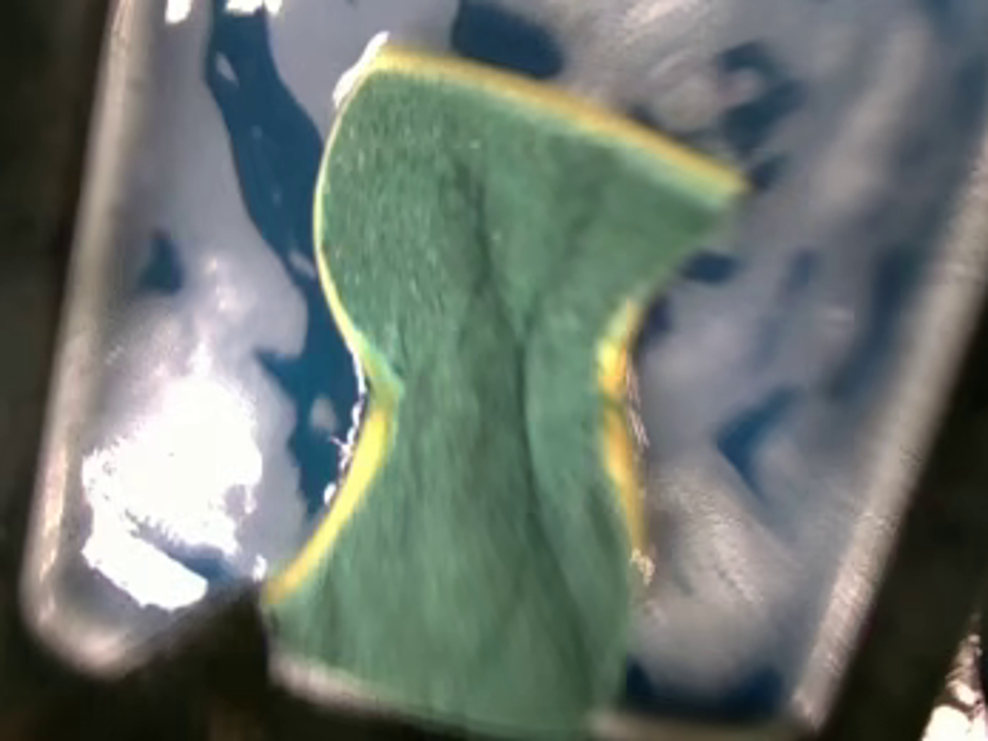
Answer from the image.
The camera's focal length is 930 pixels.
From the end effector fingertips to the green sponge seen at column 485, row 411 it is 2.8 in.
